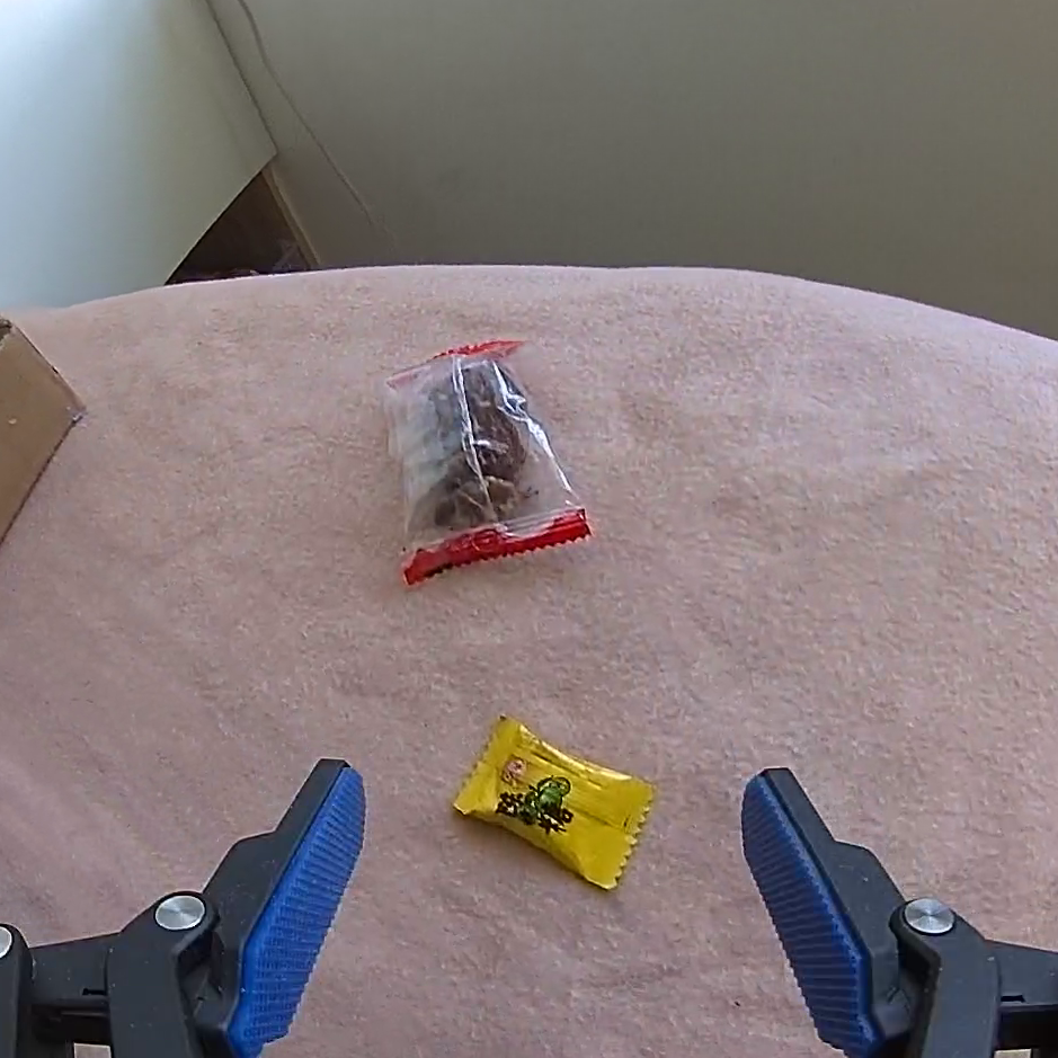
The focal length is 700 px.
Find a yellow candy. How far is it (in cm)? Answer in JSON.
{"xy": [565, 803], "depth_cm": 16.4}
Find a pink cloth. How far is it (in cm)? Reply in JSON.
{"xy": [1034, 605], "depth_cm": 16.5}
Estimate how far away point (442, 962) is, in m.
0.157
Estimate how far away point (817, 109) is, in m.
0.440
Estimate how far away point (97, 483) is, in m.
0.253
